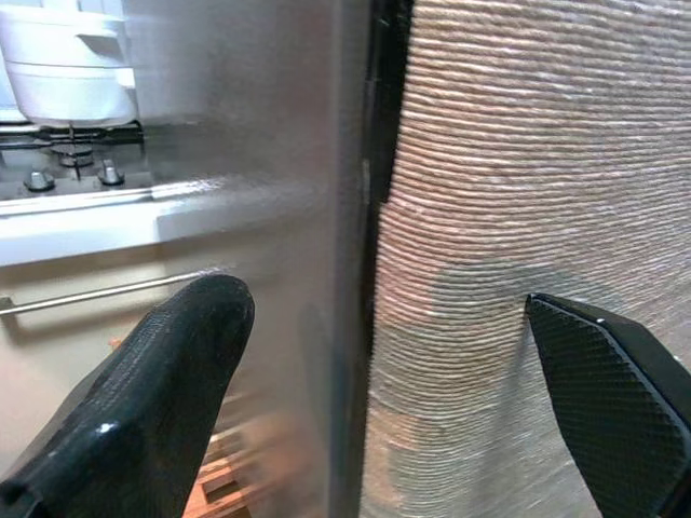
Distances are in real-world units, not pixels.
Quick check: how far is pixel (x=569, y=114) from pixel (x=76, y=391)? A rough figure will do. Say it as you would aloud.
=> nine centimetres
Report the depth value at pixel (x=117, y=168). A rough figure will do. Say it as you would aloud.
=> sixty centimetres
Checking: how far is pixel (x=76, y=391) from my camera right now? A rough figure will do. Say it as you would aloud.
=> six centimetres
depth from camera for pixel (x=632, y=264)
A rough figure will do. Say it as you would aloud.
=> eleven centimetres
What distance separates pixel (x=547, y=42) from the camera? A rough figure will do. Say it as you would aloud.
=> seven centimetres
